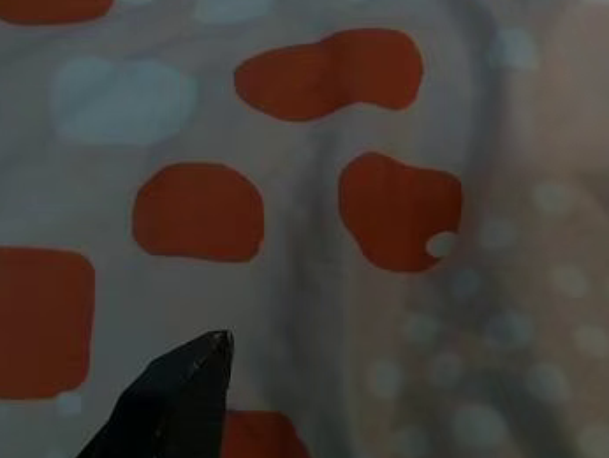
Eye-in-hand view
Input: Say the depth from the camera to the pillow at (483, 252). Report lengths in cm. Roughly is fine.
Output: The distance from the camera to the pillow at (483, 252) is 22 cm.
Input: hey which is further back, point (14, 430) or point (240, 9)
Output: Ranking point (14, 430) and point (240, 9) by depth, the farther comes out as point (240, 9).
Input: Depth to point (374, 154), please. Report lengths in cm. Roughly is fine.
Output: Seen from the camera, point (374, 154) lies at a depth of 25 cm.
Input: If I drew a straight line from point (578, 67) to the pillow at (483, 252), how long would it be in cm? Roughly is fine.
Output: The actual distance between point (578, 67) and the pillow at (483, 252) is close to 9 cm.
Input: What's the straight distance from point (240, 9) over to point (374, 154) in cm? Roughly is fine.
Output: The estimated distance from point (374, 154) to point (240, 9) is 10 cm.
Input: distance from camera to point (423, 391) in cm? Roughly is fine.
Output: The camera is separated from point (423, 391) by 21 cm.
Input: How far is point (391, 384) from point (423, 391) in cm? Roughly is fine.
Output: Taking depth into account, point (391, 384) and point (423, 391) are 1 cm apart.
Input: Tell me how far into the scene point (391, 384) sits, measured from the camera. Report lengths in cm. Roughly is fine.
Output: Point (391, 384) has a depth from the camera of 21 cm.
